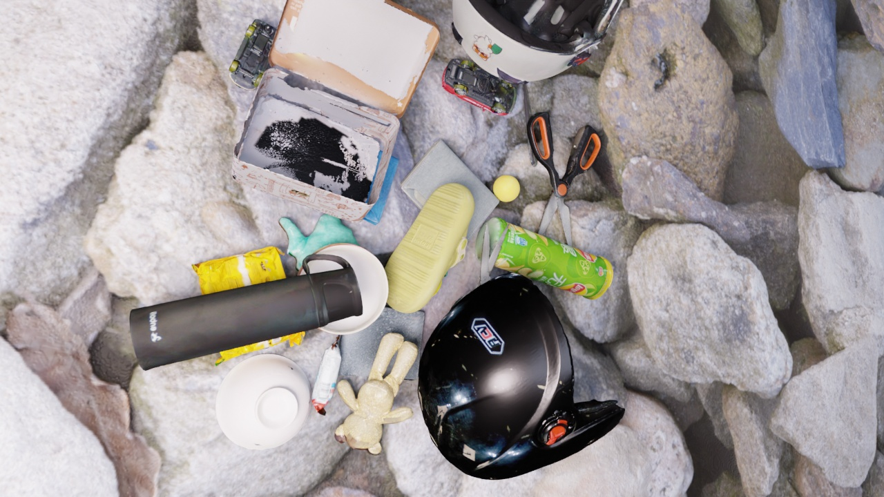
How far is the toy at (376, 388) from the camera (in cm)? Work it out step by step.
Opposite edges: (387, 333), (376, 454)
Real span parallel to the image plane ≈ 15.8 cm
Span in pixels = √((387 - 376)² + (454 - 333)²) = 121 px
Focal length ≈ 630 px
Distance = focal length · real span / span in pixels = 630 · 15.8 / 121 = 82.3 cm
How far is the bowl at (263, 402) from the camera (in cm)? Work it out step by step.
Opposite edges: (263, 353), (263, 449)
Real span parallel to the image plane ≈ 11.6 cm
Span in pixels = 449 - 353 = 96 px
Distance = focal length · real span / span in pixels = 630 · 11.6 / 96 = 76.1 cm
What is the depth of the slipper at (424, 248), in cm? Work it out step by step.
Opposite edges: (469, 190), (392, 309)
Real span parallel to the image plane ≈ 19.2 cm
Span in pixels = √((469 - 392)² + (309 - 190)²) = 142 px
Distance = focal length · real span / span in pixels = 630 · 19.2 / 142 = 85.2 cm
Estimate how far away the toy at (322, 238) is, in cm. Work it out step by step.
Opposite edges: (287, 253), (347, 226)
Real span parallel to the image plane ≈ 8.5 cm
Span in pixels = √((347 - 287)² + (253 - 226)²) = 66 px
Distance = focal length · real span / span in pixels = 630 · 8.5 / 66 = 81.1 cm
